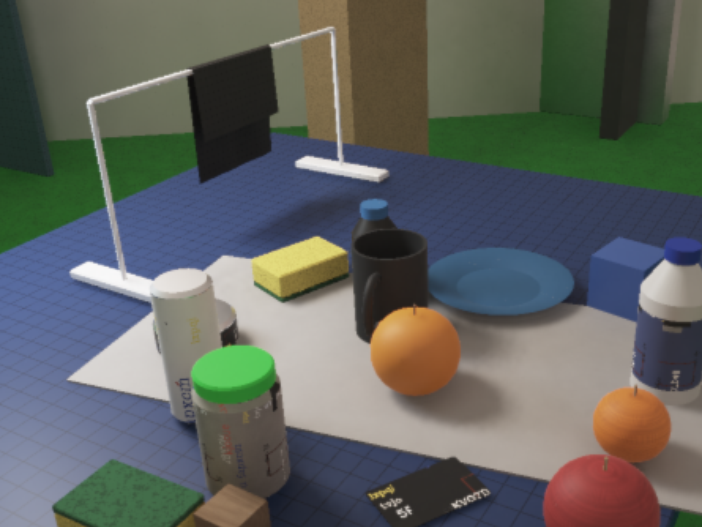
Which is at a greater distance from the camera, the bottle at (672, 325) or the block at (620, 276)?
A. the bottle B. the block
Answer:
B
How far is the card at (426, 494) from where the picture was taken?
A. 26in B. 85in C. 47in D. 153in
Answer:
A
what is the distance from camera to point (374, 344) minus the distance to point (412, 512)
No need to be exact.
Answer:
5in
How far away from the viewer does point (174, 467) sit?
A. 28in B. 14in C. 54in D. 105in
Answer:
A
